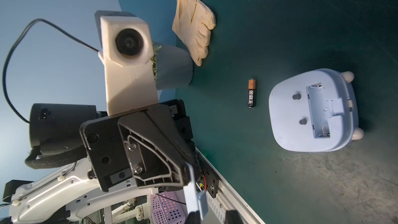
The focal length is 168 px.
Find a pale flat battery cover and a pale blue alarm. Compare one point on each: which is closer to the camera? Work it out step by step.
Pale flat battery cover: at (193, 193), depth ~ 11.4 cm
Pale blue alarm: at (296, 110), depth ~ 20.7 cm
Depths: 11.4 < 20.7
Answer: pale flat battery cover
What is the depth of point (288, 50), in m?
0.250
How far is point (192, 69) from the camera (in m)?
0.521
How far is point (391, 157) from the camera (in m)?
0.167
